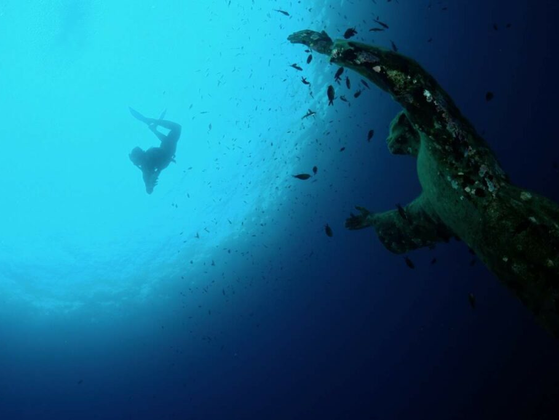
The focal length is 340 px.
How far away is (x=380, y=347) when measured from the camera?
32616 mm

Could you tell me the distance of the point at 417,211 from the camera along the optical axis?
644 centimetres

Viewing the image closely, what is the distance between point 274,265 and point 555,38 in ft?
78.6

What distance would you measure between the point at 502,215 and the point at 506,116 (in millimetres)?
22165

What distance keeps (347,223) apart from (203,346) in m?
31.9

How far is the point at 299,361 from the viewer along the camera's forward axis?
112 feet

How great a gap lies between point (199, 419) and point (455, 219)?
4056 cm

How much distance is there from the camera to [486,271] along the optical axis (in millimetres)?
26491

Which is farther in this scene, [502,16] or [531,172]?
[531,172]

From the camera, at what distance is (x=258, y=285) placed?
30.5 metres

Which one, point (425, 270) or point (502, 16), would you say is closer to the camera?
point (502, 16)

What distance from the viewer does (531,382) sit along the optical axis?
24.2 metres

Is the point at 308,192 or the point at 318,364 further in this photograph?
the point at 318,364

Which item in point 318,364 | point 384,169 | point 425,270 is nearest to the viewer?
point 384,169

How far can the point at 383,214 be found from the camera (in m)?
7.36

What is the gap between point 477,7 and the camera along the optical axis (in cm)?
1671

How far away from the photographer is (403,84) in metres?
4.08

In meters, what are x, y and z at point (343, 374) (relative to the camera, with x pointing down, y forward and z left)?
(16.12, 33.11, -6.32)

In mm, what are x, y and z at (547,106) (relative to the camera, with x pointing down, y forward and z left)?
(-6830, 21729, -17687)

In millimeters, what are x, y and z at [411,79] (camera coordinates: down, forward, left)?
(-1591, 4072, -1614)

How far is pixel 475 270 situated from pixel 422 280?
416cm

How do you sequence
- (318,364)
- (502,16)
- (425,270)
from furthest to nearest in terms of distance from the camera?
1. (318,364)
2. (425,270)
3. (502,16)

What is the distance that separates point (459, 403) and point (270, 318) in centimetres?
1806
